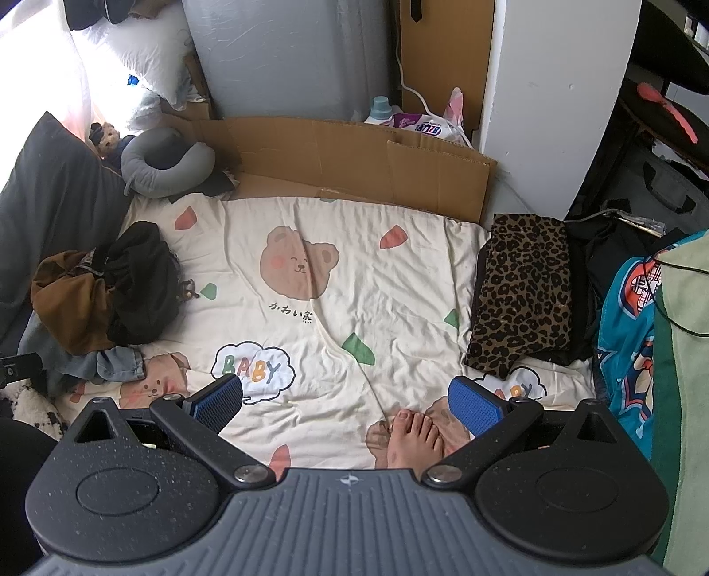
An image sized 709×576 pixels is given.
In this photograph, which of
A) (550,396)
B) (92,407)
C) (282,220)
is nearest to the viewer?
(92,407)

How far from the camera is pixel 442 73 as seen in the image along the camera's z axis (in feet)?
2.368

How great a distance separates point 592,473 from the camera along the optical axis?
4.8 cm

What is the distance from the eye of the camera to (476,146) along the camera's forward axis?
721 mm

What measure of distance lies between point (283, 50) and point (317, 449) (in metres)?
0.878

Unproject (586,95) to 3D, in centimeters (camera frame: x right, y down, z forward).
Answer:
(41.6, -37.0, 39.8)

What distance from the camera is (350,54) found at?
625 mm

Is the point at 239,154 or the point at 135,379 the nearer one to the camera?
the point at 135,379

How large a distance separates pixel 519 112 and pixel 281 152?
0.636 m

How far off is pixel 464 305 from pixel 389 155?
0.363m

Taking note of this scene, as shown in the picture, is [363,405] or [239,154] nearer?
[363,405]

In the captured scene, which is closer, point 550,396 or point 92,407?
point 92,407

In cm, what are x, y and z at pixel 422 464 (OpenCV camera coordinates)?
(11.5, 27.8, 50.9)

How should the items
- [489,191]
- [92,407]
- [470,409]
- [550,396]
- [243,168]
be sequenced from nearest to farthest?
[92,407]
[470,409]
[550,396]
[489,191]
[243,168]

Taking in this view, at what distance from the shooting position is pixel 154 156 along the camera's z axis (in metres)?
0.803

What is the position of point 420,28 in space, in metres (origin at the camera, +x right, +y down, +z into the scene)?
(0.169, -0.710, 0.630)

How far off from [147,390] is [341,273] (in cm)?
51.3

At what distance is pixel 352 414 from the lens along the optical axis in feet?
1.930

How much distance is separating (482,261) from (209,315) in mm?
621

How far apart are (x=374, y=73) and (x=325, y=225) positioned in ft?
1.424

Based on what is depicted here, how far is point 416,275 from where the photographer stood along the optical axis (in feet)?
2.305

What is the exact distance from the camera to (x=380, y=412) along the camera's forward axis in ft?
1.922

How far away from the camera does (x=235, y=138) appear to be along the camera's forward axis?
0.874 metres
